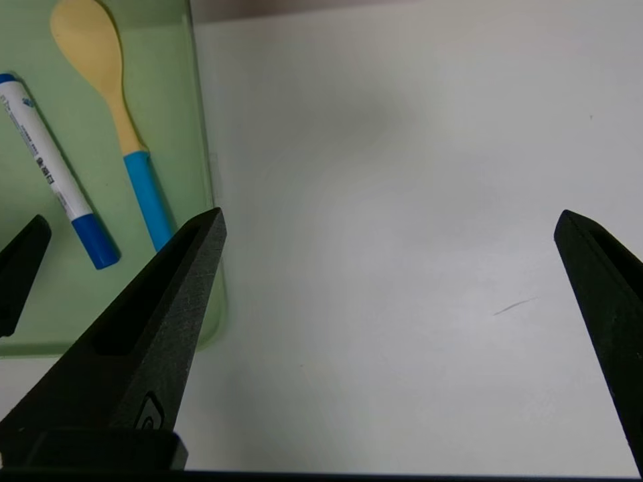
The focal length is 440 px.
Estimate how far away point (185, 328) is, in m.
0.09
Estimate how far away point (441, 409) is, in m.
0.32
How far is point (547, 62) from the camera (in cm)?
27.2
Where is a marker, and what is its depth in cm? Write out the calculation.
Pixel: (46, 168)
Edges: (1, 73), (111, 265)
Apparent size = √((111 − 1)² + (265 − 73)²) = 221 px
Physical size ≈ 14.6 cm
Depth = focal length × physical size ÷ apparent size = 440 × 14.6 ÷ 221 = 29.1 cm
